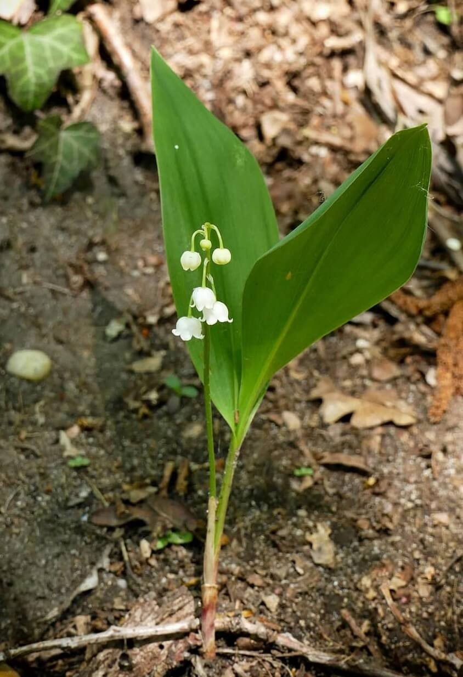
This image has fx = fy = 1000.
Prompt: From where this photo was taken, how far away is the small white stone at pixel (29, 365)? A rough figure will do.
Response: ~51 cm

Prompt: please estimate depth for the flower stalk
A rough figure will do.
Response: ~34 cm

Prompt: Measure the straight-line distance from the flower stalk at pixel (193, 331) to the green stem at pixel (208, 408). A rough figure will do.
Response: ~4 cm

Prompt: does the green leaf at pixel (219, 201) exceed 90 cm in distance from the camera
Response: No

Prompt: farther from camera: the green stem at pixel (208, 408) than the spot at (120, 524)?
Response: No

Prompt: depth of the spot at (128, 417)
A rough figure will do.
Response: ~50 cm

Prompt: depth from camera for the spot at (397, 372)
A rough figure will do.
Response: ~53 cm

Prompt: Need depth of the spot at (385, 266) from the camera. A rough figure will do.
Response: ~36 cm

